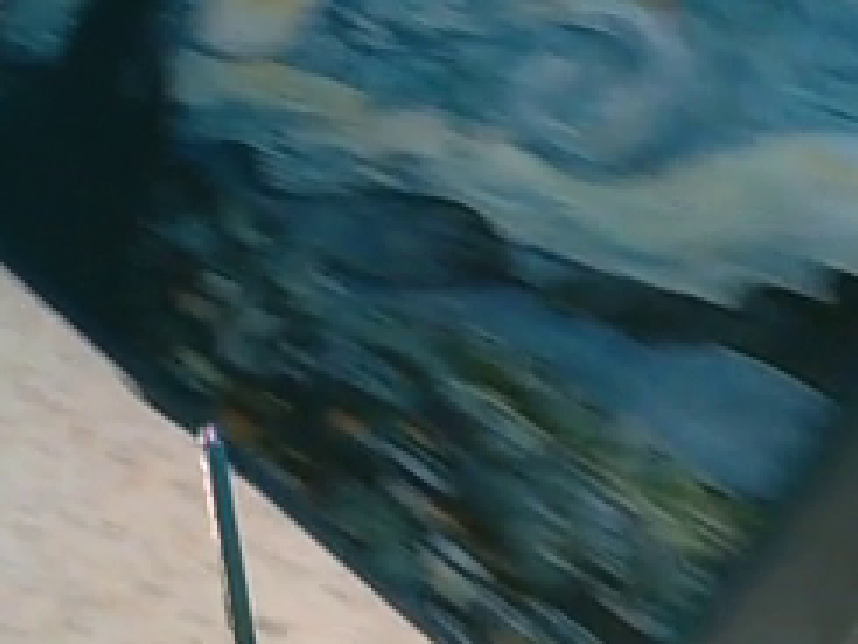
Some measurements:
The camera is 227 millimeters above the tabletop.
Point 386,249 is 75 millimeters above the tabletop.
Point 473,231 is 75 millimeters above the tabletop.
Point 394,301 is 75 millimeters above the tabletop.
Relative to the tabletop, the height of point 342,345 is 75 millimeters.
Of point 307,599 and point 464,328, point 307,599 is lower.
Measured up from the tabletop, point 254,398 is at 75 millimeters.
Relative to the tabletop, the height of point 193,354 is 75 millimeters.
